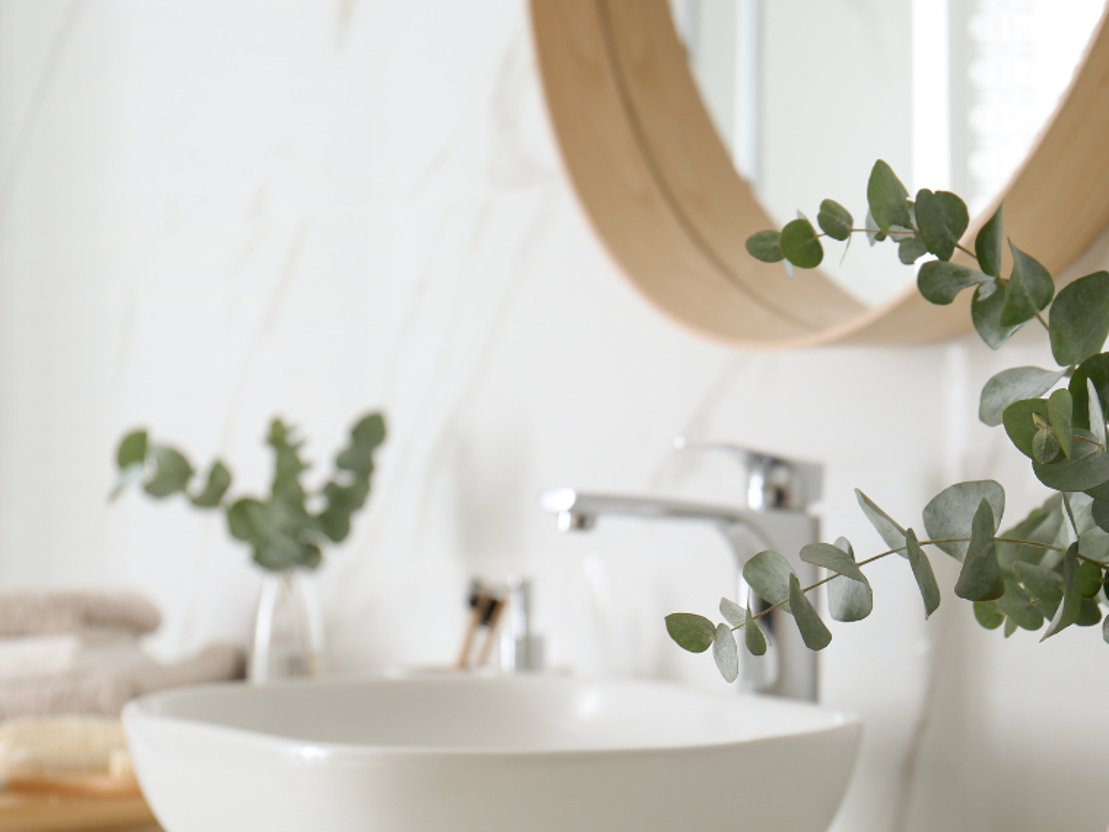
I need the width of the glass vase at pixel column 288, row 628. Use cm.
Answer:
5 cm
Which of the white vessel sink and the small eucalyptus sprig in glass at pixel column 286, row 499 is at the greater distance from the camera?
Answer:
the small eucalyptus sprig in glass
